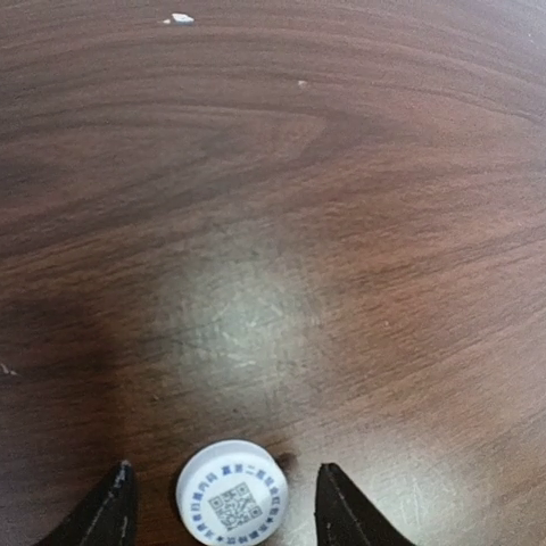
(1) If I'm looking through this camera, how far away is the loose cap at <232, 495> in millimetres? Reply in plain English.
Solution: It's 93 millimetres away.
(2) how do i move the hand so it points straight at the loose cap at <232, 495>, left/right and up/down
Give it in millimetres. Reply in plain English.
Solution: Slide 2 millimetres right and 4 millimetres down.
